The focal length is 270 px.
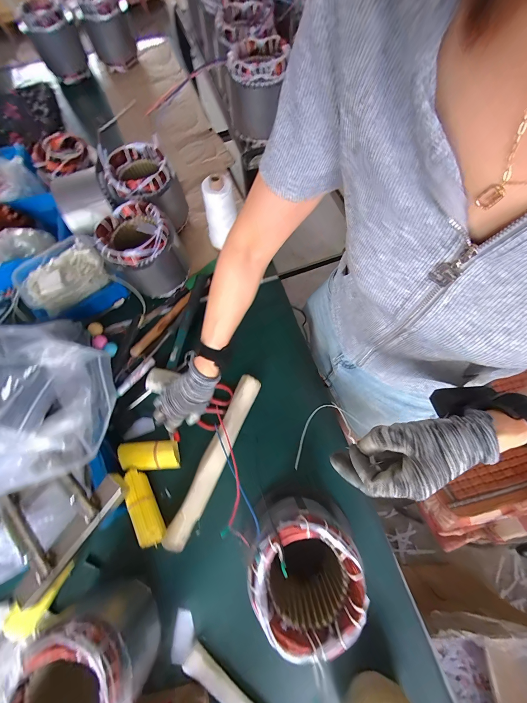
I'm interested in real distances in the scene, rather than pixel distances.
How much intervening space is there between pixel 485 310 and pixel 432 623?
2.979ft

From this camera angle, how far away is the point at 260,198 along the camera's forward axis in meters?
0.329

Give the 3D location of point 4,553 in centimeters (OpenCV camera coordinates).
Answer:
(-40.0, 31.1, 41.2)

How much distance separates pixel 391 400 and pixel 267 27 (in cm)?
92.8

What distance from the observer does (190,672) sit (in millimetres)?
431

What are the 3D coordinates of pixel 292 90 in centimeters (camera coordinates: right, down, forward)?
(2.3, -21.4, 21.9)

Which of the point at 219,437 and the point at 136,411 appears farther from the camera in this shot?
the point at 136,411

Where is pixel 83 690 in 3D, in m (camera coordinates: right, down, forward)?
(-0.245, 0.462, 0.364)

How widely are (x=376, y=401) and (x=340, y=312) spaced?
0.208 m

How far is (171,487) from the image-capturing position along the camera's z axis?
532 mm

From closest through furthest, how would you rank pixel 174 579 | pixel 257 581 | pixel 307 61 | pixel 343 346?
pixel 307 61, pixel 257 581, pixel 343 346, pixel 174 579

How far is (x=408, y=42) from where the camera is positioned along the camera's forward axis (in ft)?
0.454

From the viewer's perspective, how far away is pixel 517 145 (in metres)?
0.141

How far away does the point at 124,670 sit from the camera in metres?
0.341

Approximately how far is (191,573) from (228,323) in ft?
1.763

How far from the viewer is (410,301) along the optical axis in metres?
0.236

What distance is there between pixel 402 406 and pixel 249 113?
77.4 centimetres

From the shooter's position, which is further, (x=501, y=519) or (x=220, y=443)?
(x=501, y=519)

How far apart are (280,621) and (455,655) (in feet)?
3.034

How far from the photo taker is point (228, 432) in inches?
20.69

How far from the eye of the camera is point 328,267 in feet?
4.325

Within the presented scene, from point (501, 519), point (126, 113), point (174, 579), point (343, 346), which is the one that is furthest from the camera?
point (126, 113)
